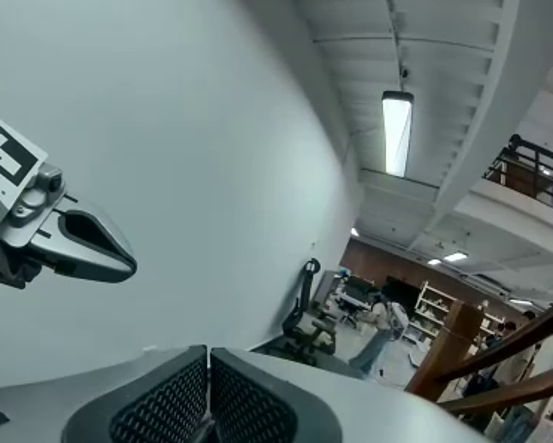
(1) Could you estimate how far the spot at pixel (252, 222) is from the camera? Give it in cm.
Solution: ~134.5 cm.
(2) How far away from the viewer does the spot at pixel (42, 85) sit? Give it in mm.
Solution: ~328 mm.
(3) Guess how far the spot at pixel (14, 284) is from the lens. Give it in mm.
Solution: ~134 mm.
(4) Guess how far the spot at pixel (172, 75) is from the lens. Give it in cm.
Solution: ~65.2 cm.
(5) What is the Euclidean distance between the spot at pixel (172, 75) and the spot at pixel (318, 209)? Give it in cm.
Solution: ~179.2 cm.
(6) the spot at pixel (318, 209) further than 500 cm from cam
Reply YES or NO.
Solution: NO.
